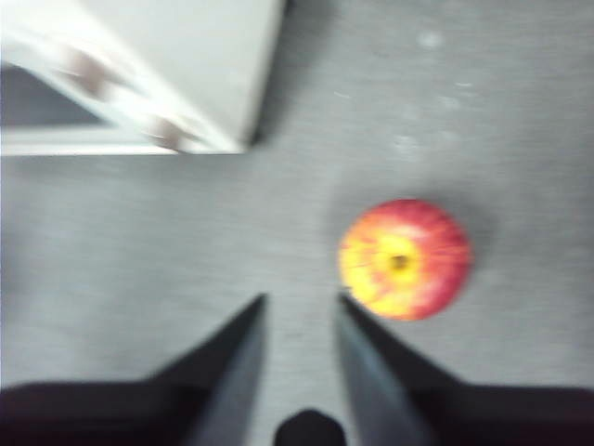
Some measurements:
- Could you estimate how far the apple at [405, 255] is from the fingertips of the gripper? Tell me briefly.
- The distance from the fingertips to the apple at [405, 255] is 5 in.
